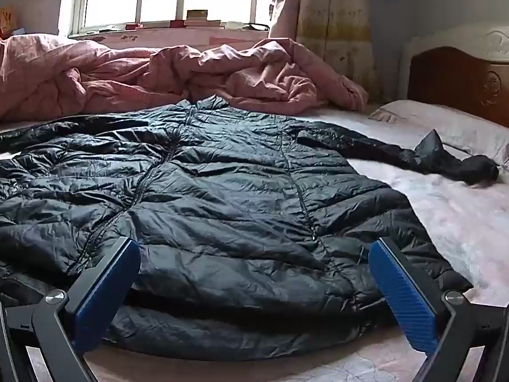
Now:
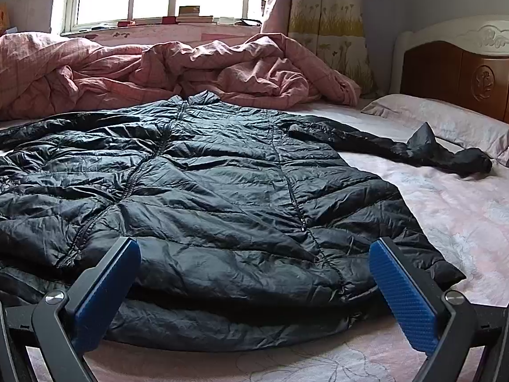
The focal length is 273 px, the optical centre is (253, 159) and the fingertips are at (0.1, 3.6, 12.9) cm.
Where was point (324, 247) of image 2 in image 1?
[335, 256]
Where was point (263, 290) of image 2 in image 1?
[275, 300]
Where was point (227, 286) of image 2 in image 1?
[240, 296]
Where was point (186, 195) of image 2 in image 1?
[197, 202]
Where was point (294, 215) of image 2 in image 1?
[305, 224]
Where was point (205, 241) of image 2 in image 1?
[217, 249]
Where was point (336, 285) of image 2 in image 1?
[347, 295]
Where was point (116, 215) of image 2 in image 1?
[127, 222]
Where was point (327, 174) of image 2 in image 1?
[336, 182]
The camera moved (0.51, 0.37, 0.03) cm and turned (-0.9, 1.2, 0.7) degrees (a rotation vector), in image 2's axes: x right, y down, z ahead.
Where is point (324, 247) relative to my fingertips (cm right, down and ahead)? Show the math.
Same point in image 1: (335, 256)
Lens distortion: small
Corrected for the turn = (335, 256) rotated by (0.9, -1.2, -0.7) degrees = (330, 250)
Disparity in x = 330 − 324 = 6 px, too small to triangulate
Depth by eye ≈ 19.6 cm
Right of the camera ≈ 5.4 cm
Down from the camera ≈ 6.7 cm
Offset = (right, down, depth) − fingertips = (5.4, 6.7, 19.6) − (0.1, 3.6, 12.9) = (5.3, 3.1, 6.7) cm
Would the fingertips close on that exact spot? no
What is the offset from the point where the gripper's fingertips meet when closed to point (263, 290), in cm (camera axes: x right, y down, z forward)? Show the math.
Same point in image 1: (275, 300)
Lens distortion: too large to triangulate
Depth by eye ≈ 13.7 cm
Right of the camera ≈ 0.5 cm
Down from the camera ≈ 7.2 cm
Offset = (right, down, depth) − fingertips = (0.5, 7.2, 13.7) − (0.1, 3.6, 12.9) = (0.4, 3.6, 0.8) cm
Would the fingertips close on that exact spot? no
